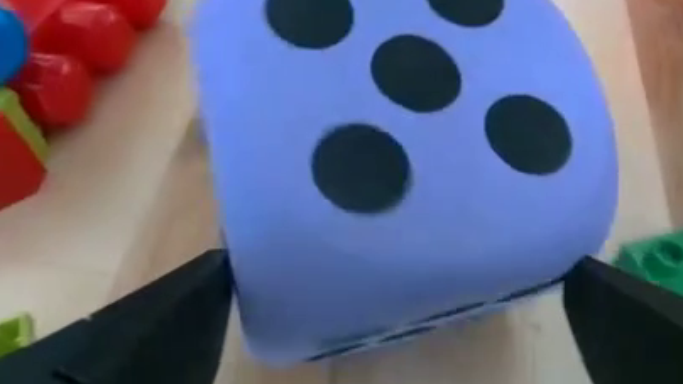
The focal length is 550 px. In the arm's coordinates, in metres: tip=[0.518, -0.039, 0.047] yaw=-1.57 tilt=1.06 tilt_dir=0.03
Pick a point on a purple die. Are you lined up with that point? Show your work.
Purple die: at (406, 117)
Going straight down, the gripper lands at: (402, 274)
Offset right in the image ≈ 0.001 m
Offset up in the image ≈ 0.014 m
Image right, in the arm's axes = (cos(yaw), sin(yaw)) = (cos(-1.57), sin(-1.57)) = (0.001, -1.000)
Image up, in the arm's axes = (-sin(yaw), cos(yaw)) = (1.000, 0.001)
Move = offset right × image right + offset up × image up = 0.001 × (0.001, -1.000) + 0.014 × (1.000, 0.001) = (0.014, -0.001) m
Goal = tip + move = (0.518, -0.039) + (0.014, -0.001) = (0.532, -0.040) m
Distance to move = √(0.014² + (-0.001)²) = 0.014 m
Lined up (within 0.02 m)? 0.014 < 0.02, so yes
